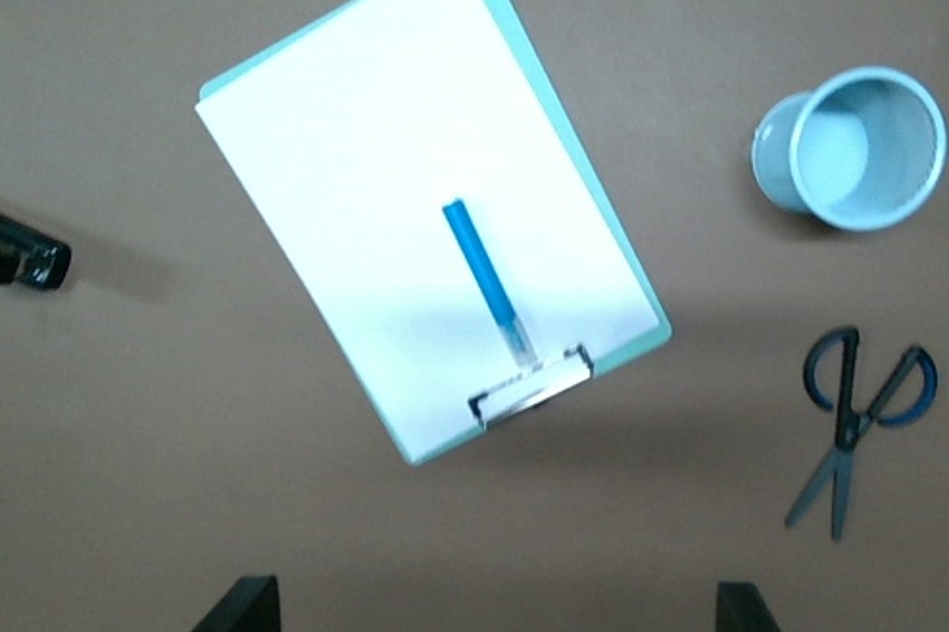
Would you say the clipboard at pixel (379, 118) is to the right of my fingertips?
No
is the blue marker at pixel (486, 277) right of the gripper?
No
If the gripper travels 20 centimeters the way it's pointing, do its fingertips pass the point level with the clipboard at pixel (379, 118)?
No
